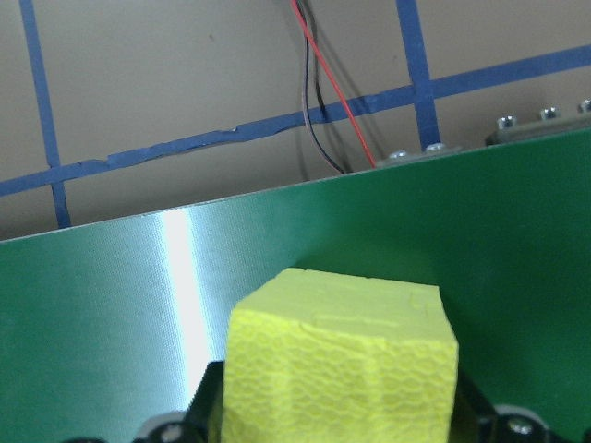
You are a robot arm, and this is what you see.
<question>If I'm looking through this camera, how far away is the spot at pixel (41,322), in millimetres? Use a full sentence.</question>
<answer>Relative to the camera, the spot at pixel (41,322) sits at a depth of 206 millimetres.</answer>
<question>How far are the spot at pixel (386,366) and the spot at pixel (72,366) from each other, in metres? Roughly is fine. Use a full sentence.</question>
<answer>distance from the spot at pixel (386,366) to the spot at pixel (72,366) is roughly 0.16 metres</answer>
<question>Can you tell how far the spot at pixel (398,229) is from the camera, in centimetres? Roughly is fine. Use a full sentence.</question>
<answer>The spot at pixel (398,229) appears at a camera distance of 16 centimetres.</answer>
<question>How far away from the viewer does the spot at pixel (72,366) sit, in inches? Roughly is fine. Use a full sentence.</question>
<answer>The distance from the camera to the spot at pixel (72,366) is 8 inches.</answer>
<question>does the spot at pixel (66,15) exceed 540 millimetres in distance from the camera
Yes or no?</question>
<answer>No.</answer>
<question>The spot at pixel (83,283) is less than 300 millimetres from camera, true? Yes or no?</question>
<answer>Yes.</answer>
